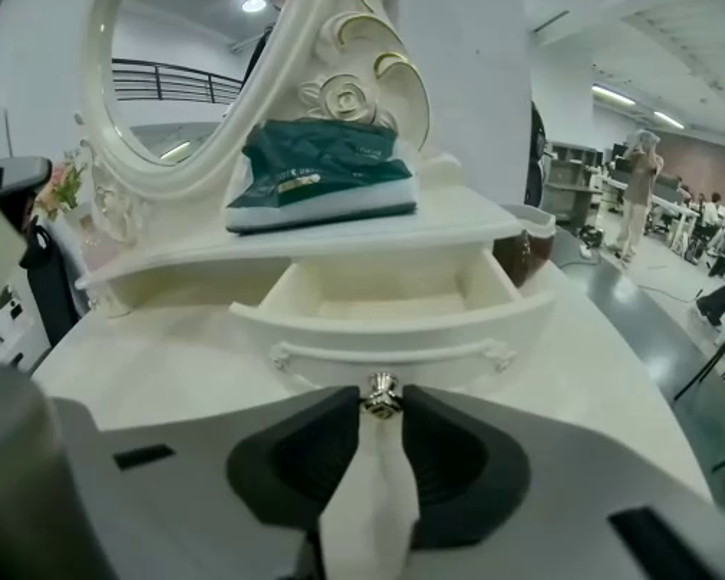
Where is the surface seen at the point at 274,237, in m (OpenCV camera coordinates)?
(-0.066, -0.039, 0.155)

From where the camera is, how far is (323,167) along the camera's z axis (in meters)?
0.138

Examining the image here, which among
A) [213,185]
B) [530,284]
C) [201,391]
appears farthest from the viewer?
[213,185]

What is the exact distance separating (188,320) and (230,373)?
4.96 inches

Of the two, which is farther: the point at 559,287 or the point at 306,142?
the point at 559,287

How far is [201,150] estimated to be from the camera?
215mm

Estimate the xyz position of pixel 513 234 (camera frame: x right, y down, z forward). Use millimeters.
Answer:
(102, -37, 124)

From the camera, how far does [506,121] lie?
0.639ft

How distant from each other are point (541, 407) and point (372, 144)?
24.8 cm

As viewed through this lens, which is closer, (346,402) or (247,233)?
(346,402)

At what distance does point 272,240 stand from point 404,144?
136 mm

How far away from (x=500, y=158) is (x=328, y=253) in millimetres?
261

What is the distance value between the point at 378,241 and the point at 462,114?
0.224 metres

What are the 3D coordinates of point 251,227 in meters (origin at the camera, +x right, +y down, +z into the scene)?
(-0.088, -0.049, 0.159)

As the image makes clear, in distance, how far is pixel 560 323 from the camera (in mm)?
162

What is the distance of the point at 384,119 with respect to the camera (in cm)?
18.4

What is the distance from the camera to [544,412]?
11.4cm

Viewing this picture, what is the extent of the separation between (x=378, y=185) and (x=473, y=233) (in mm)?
70

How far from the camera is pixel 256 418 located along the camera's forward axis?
2.69 inches

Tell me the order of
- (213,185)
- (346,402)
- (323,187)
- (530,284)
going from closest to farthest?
1. (346,402)
2. (323,187)
3. (530,284)
4. (213,185)

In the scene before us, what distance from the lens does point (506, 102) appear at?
180 mm

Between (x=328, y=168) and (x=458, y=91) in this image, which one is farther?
(x=458, y=91)

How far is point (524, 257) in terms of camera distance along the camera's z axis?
155 millimetres
